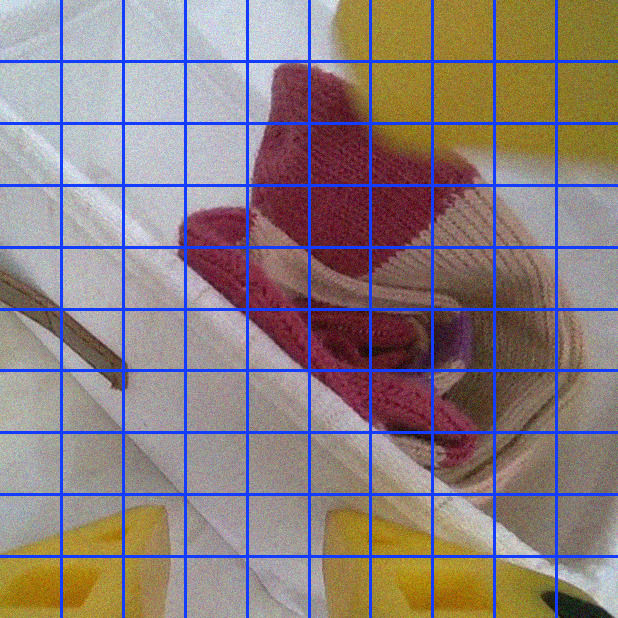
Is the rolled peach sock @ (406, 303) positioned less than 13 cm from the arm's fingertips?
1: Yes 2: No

1

